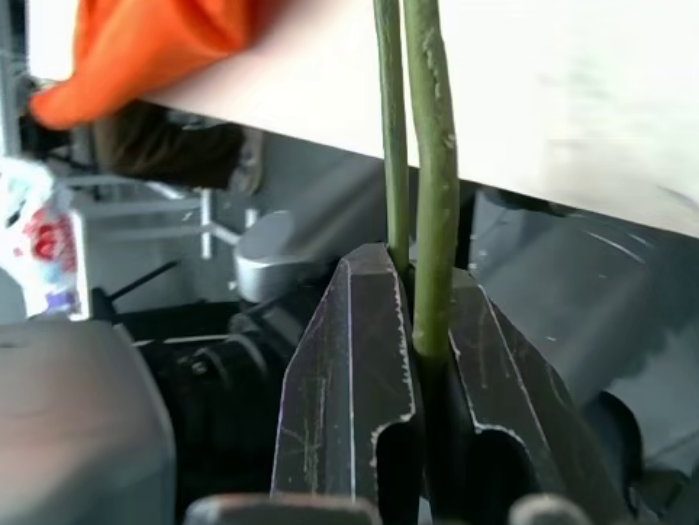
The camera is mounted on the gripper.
Of the point at (435, 289) and the point at (601, 52), nearest the camera position is the point at (435, 289).
From the camera, the point at (152, 7) is more distant than the point at (306, 358) by 162 millimetres.
The segment joining the point at (434, 55) and the point at (543, 363) has a length of 36 millimetres.
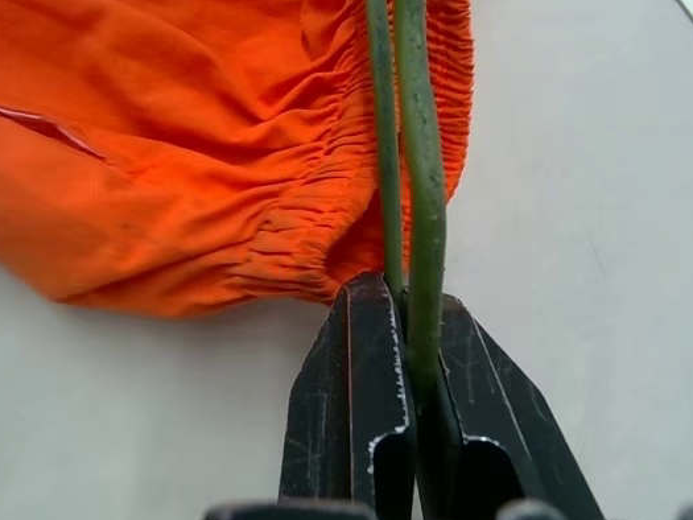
From the camera, the point at (293, 56) is more distant than the point at (441, 512) by 65 millimetres.
The segment joining the point at (441, 512) and the point at (293, 56) has a length of 106 millimetres.
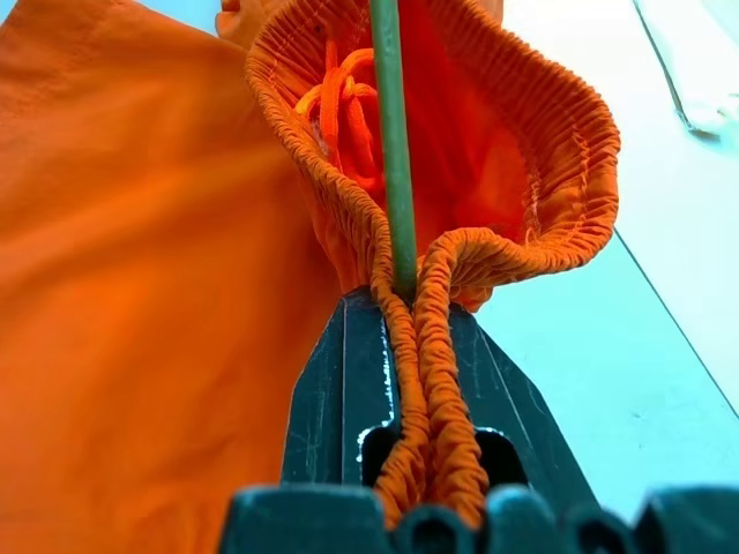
The segment joining the point at (116, 107) and the point at (501, 180) has a length of 171 millimetres.
